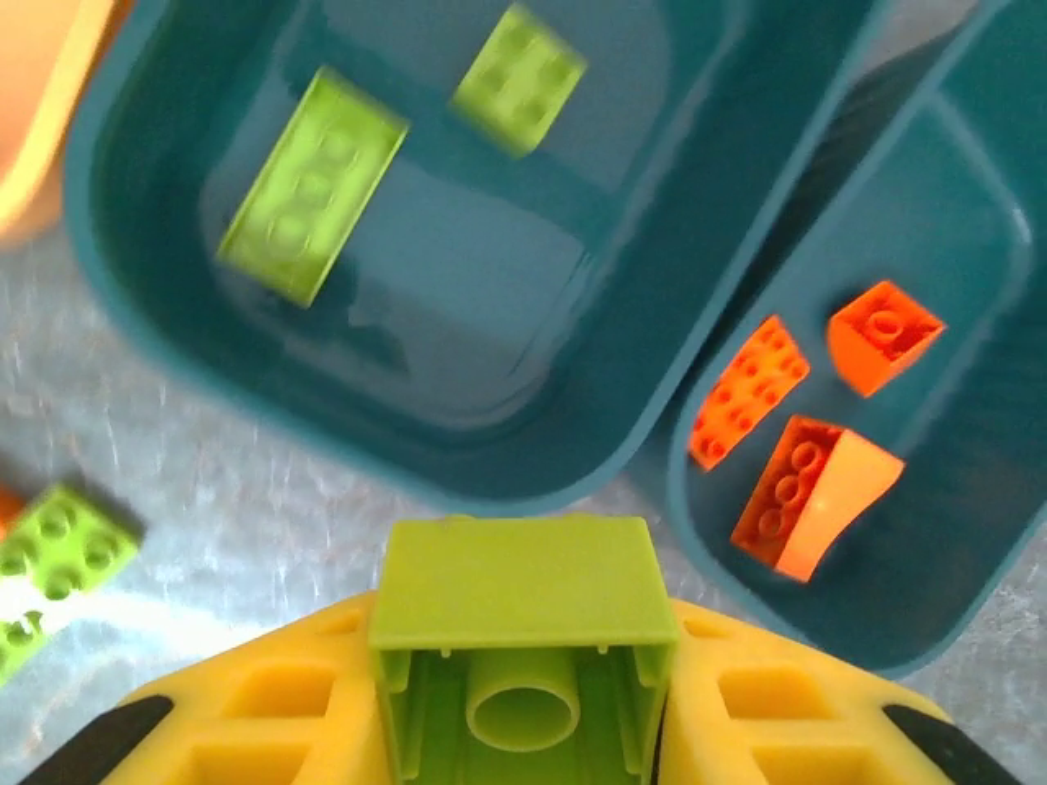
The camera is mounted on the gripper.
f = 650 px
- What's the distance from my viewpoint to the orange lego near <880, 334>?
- Roughly 26.8 cm.
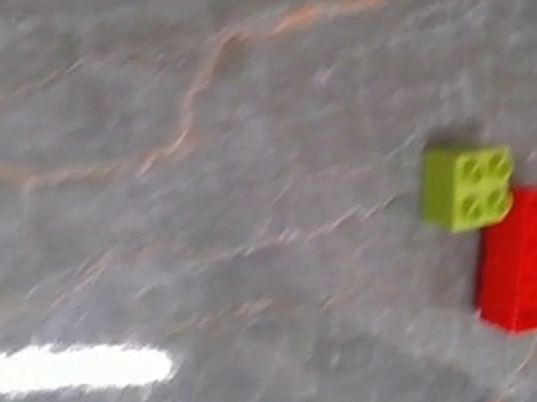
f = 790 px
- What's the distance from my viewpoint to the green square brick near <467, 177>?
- Roughly 32.3 cm.
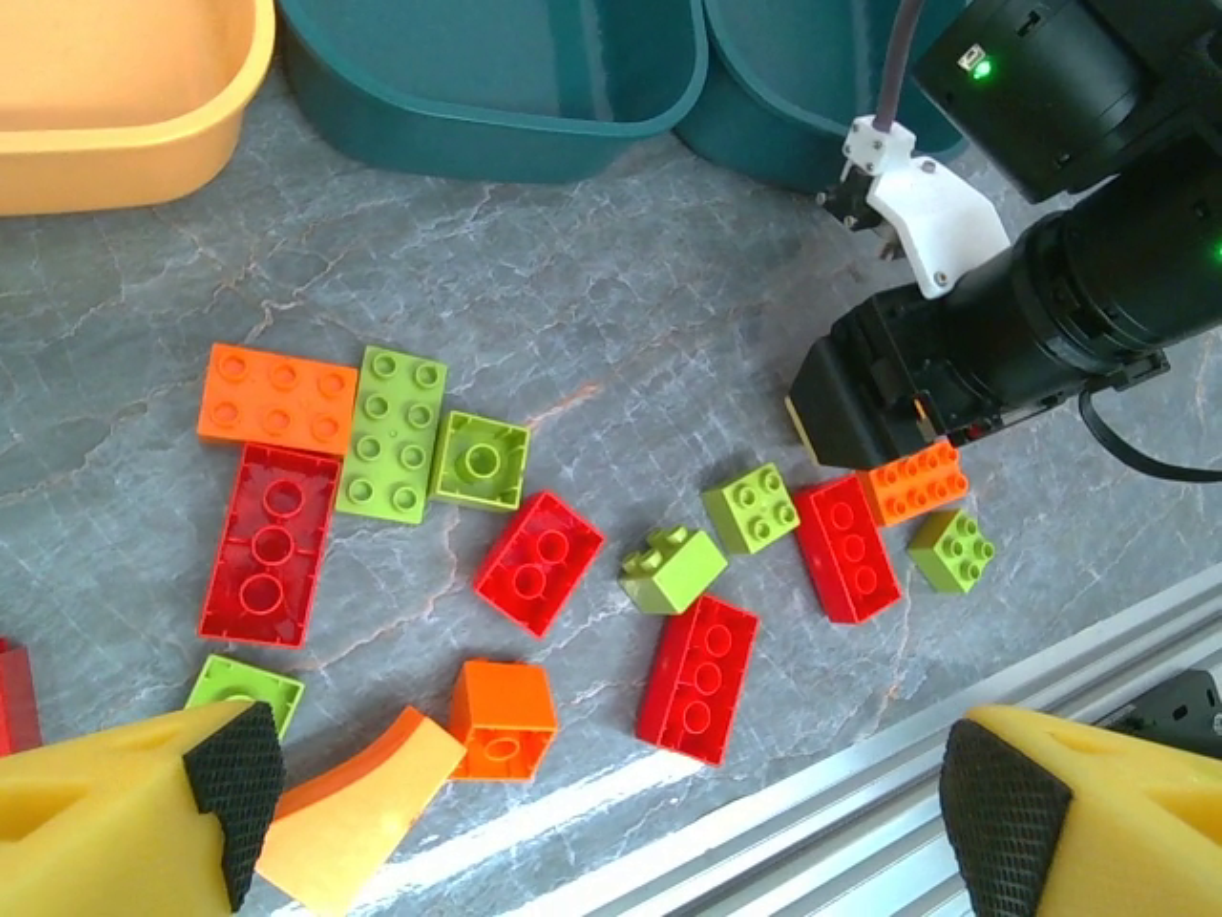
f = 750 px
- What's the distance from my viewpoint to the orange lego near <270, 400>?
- Roughly 25.5 cm.
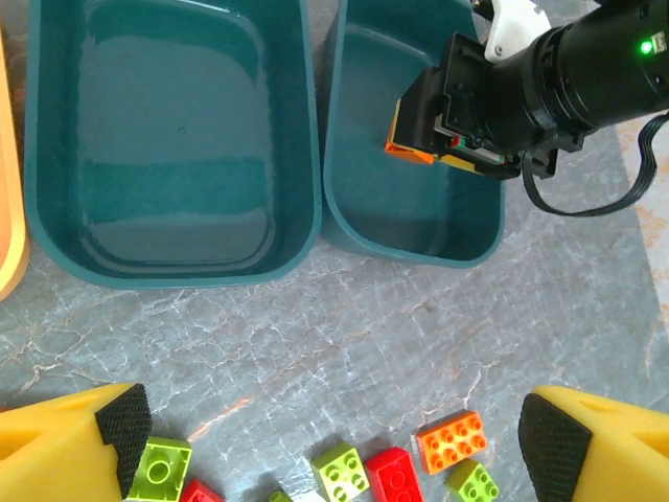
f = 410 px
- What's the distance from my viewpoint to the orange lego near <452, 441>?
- Roughly 34.6 cm.
